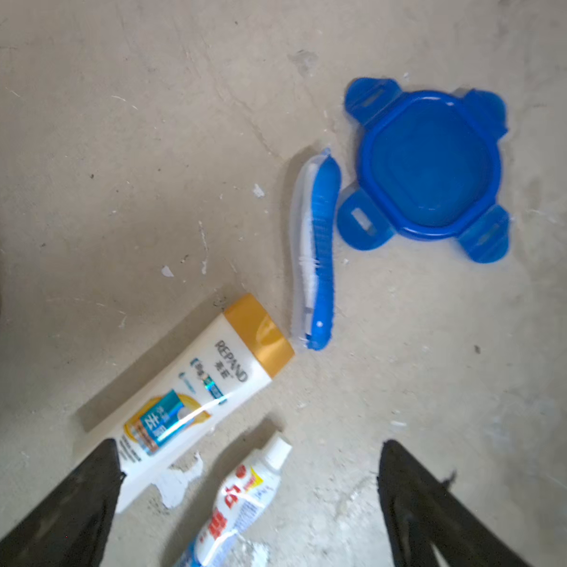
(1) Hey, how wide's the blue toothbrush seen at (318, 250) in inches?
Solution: 1.0 in
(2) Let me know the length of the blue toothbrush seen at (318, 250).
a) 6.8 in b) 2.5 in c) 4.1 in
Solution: c)
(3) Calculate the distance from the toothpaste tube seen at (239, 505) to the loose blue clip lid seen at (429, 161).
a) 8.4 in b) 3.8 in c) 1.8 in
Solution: a)
